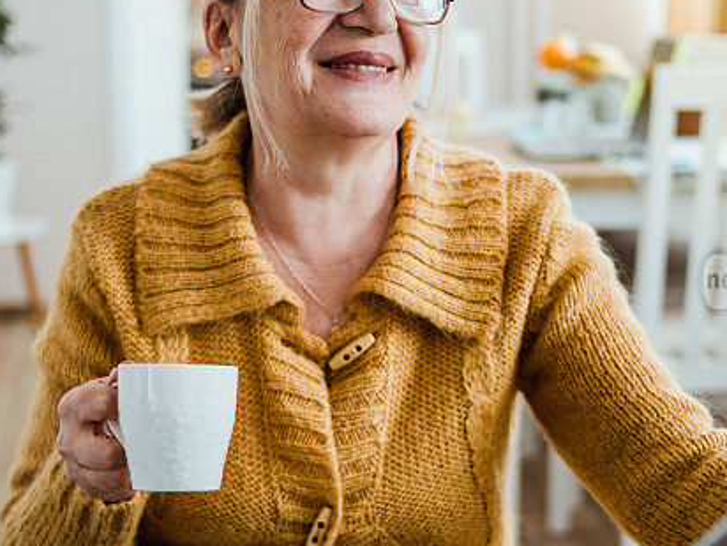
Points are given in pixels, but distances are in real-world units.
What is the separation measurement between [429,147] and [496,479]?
0.33 metres

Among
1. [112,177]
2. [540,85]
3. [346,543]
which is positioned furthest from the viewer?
[112,177]

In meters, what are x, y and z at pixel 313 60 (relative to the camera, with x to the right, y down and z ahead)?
(-0.04, -0.19, 1.06)

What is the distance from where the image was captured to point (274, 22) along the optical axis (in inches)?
42.4

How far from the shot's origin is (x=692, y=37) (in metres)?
3.26

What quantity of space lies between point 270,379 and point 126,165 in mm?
3476

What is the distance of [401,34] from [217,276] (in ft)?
0.89

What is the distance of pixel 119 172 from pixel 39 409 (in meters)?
3.35

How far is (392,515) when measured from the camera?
1.03 meters

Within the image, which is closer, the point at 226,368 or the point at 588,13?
the point at 226,368

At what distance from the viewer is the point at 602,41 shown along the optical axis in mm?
4617

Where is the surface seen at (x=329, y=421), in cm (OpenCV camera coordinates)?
(-3, 13, 101)

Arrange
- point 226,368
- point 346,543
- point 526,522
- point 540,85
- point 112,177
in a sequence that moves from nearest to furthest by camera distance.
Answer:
1. point 226,368
2. point 346,543
3. point 526,522
4. point 540,85
5. point 112,177

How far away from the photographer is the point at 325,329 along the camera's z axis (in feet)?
3.57

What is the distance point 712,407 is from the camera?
1.13 meters

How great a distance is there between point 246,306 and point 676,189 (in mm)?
1556

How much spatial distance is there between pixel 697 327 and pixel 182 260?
55.0 inches

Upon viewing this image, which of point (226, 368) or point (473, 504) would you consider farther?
point (473, 504)

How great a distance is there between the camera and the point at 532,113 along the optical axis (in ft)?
12.1

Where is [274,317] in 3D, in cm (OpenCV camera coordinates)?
(-8, 4, 105)

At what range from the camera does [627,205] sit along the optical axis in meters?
2.34

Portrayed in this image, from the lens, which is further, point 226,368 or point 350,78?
point 350,78

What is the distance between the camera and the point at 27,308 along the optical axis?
4.42 metres
